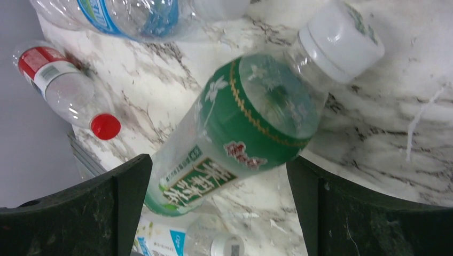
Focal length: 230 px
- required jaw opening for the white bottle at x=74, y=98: 0.061 metres.
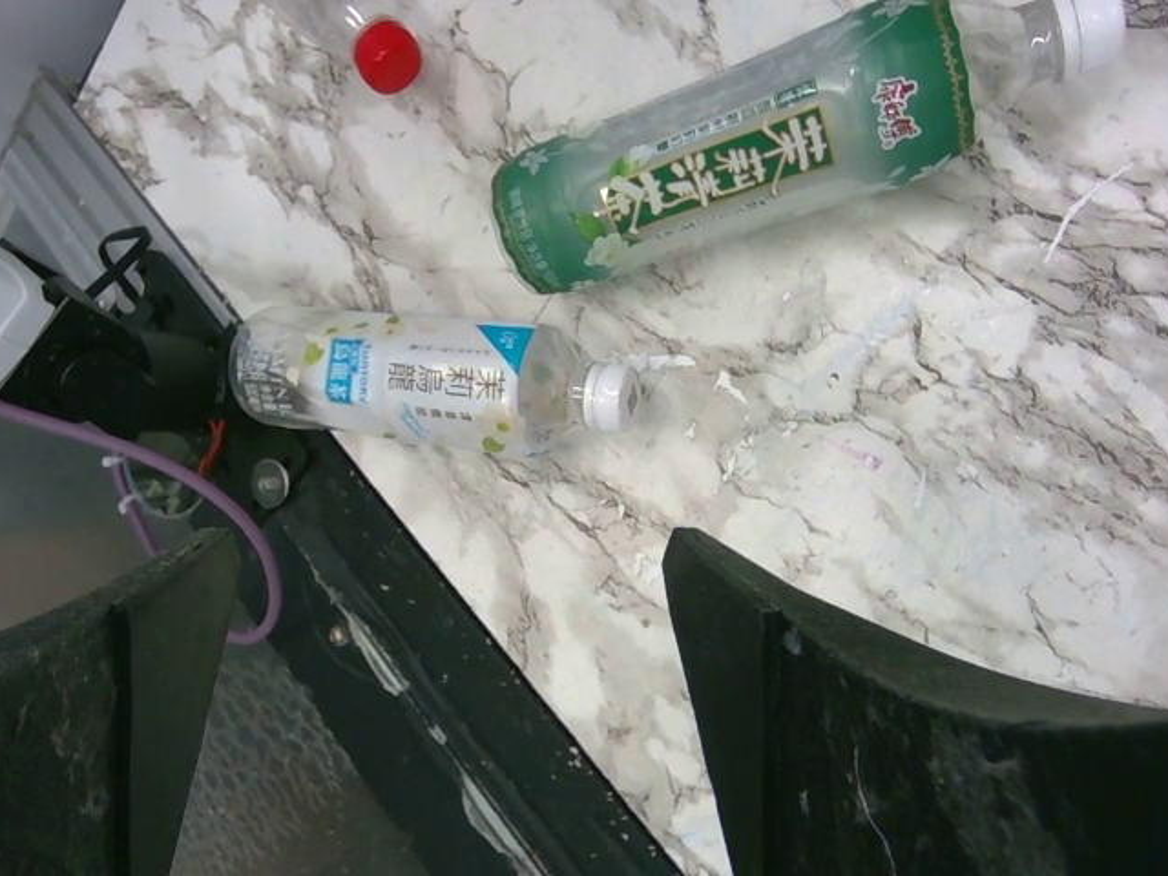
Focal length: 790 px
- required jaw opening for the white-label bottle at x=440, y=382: 0.057 metres.
